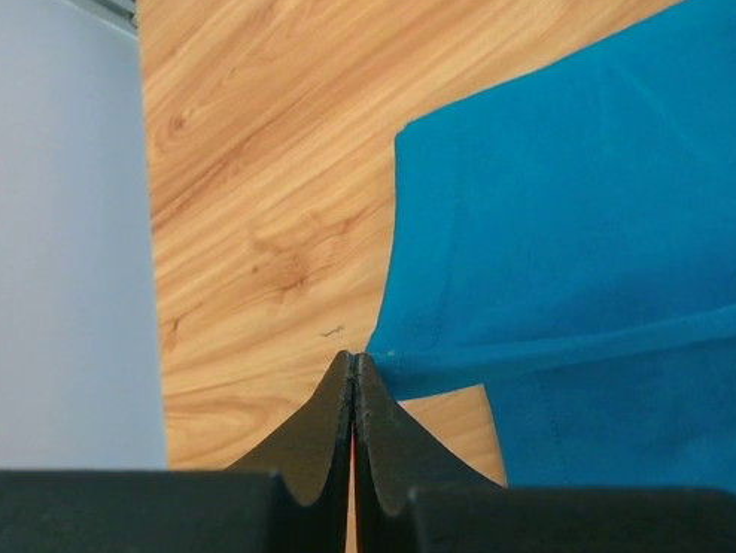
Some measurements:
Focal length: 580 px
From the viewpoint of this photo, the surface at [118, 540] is 3.0 centimeters away.
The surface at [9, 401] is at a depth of 30.6 centimeters.
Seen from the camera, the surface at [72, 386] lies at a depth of 33.4 centimeters.
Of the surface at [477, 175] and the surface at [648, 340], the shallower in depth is the surface at [648, 340].
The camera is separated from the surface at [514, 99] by 20.4 centimeters.
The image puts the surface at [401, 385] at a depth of 18.1 centimeters.
